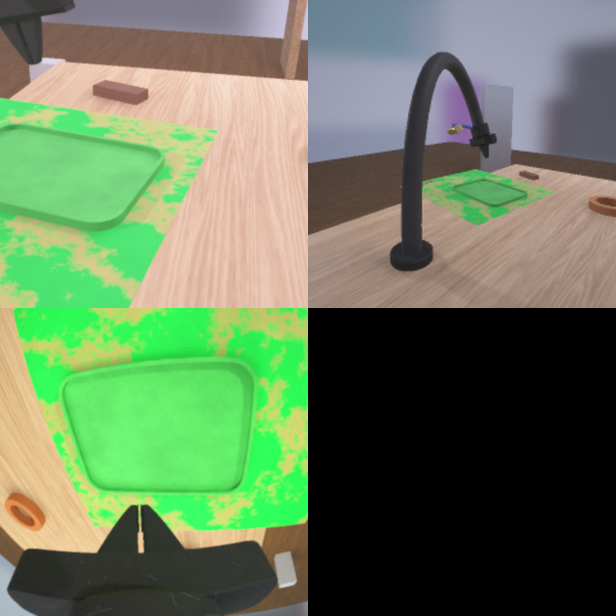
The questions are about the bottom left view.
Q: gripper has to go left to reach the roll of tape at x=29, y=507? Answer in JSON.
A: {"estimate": true}
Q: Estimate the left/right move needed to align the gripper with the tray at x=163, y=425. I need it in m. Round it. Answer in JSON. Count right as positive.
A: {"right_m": 0.03}
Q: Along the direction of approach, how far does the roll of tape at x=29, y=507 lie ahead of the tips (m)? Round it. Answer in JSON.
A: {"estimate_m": 0.20}
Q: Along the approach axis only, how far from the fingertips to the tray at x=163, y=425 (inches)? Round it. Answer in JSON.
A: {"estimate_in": 5}
